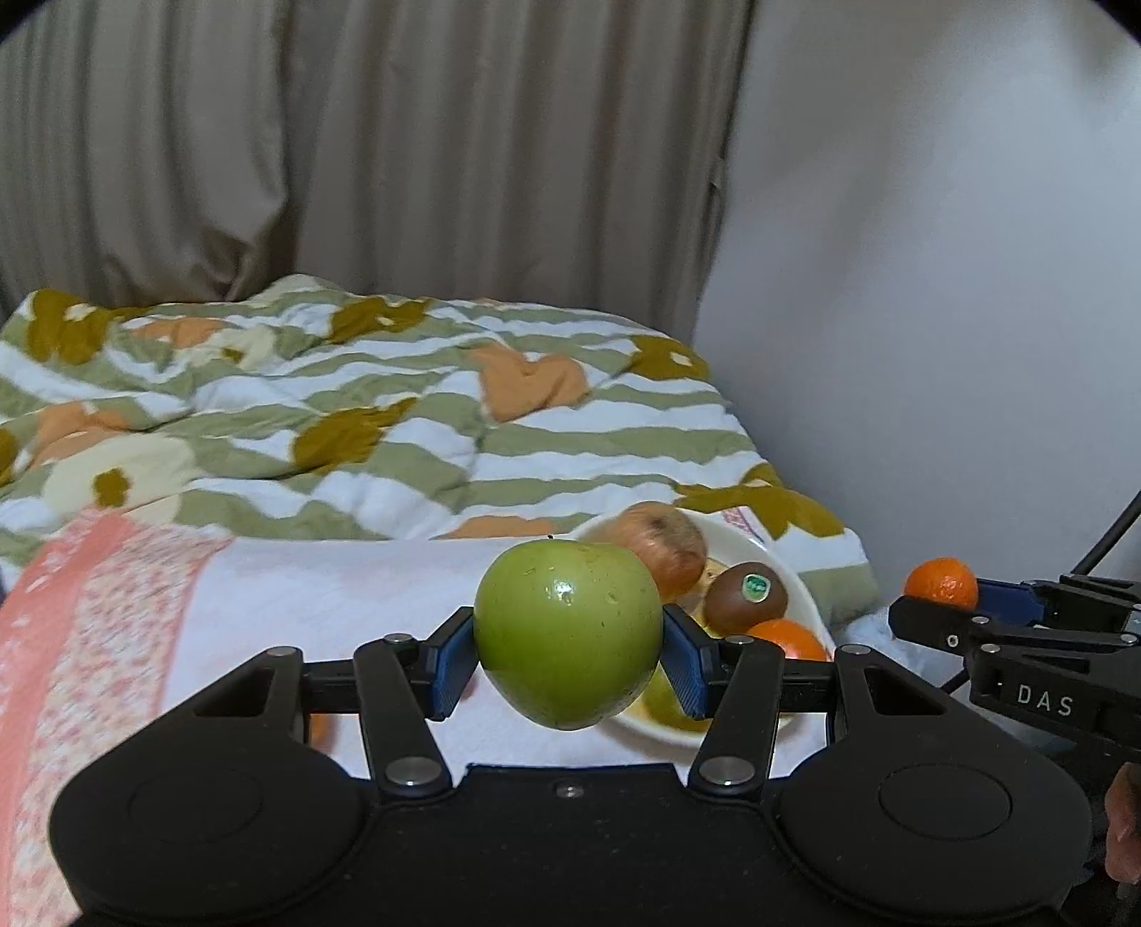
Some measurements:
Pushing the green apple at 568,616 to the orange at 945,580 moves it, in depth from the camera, farther
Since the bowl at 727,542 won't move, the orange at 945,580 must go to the left in the image to meet it.
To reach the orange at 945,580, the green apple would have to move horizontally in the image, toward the right.
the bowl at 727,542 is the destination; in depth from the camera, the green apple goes farther
